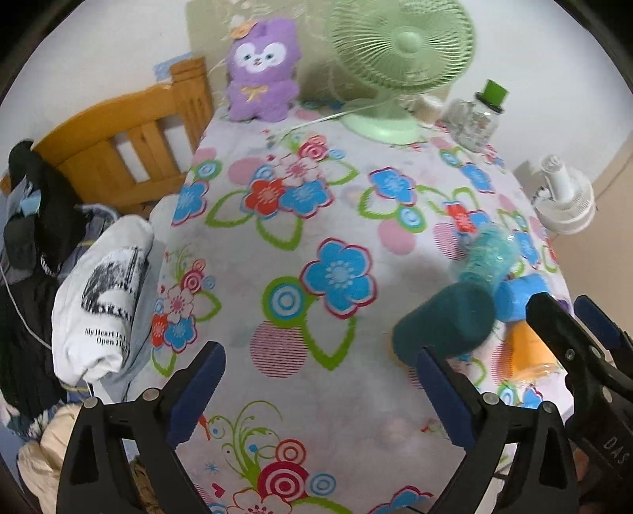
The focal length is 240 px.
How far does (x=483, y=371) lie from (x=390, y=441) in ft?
0.480

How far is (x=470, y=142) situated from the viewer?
415 mm

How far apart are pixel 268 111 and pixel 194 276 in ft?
1.111

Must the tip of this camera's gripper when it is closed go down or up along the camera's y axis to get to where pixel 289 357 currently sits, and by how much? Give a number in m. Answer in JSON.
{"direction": "down", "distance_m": 0.047}

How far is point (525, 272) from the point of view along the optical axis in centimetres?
30.6

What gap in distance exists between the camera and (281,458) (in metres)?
0.189

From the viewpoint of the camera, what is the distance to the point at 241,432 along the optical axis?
196mm

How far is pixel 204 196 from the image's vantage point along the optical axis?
1.019 feet

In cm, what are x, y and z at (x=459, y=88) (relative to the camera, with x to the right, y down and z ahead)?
(35.9, -47.7, 40.1)

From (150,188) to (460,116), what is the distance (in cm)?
85.1

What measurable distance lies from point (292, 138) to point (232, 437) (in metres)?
0.445

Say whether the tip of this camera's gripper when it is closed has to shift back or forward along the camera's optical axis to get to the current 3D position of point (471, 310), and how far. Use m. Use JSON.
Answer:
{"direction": "forward", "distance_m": 0.020}

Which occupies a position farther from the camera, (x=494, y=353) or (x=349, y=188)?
(x=349, y=188)

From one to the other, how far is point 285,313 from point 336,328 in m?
0.056

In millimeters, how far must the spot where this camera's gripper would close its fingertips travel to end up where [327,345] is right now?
118

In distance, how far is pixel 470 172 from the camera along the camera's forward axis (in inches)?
15.60

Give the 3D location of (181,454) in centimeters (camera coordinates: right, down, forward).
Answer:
(-14.6, 19.0, 17.5)

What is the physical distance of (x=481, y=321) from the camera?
148mm

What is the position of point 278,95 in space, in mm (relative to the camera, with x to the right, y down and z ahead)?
(-73, -332, 353)

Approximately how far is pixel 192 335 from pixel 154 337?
51 mm

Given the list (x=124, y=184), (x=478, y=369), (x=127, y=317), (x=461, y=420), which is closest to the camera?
(x=461, y=420)

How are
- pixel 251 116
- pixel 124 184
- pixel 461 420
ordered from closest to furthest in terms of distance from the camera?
1. pixel 461 420
2. pixel 251 116
3. pixel 124 184

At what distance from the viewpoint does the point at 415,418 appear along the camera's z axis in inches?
8.38

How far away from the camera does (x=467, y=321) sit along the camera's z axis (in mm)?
147

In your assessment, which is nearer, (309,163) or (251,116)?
(309,163)

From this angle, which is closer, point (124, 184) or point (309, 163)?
point (309, 163)

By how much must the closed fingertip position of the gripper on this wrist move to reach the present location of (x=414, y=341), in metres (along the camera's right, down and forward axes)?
(0.082, 0.021, 0.060)
